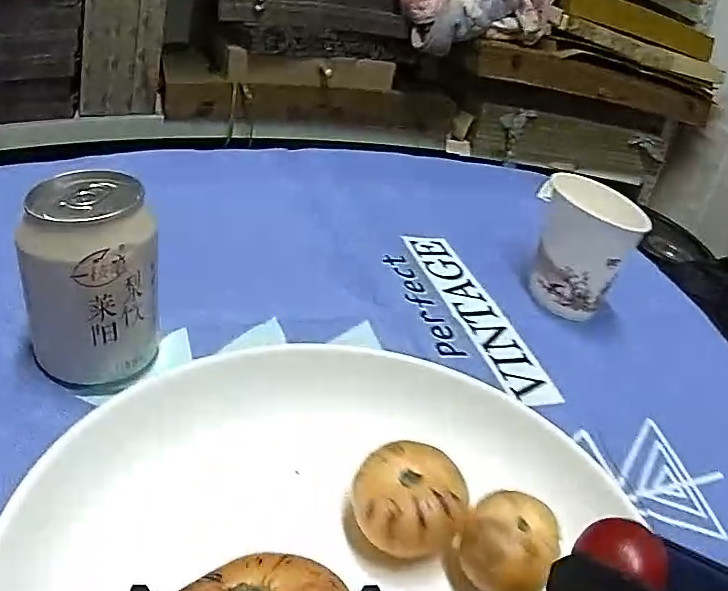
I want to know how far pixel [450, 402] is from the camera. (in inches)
10.7 inches
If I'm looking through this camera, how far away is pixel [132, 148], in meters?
1.209 meters
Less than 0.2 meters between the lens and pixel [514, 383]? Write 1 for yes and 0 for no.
0
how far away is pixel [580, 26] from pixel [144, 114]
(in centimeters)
94.6 centimeters
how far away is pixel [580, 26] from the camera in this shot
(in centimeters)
121.8 centimeters
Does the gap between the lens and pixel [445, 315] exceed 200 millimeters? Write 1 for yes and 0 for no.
1
